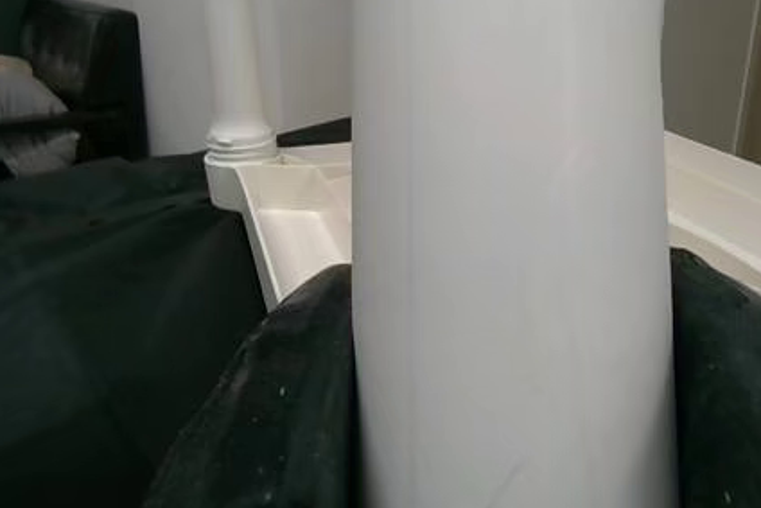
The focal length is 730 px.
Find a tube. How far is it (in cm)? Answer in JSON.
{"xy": [516, 228], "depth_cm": 6.8}
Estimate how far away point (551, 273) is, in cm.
6.8
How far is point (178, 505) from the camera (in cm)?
5.8
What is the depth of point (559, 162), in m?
0.069
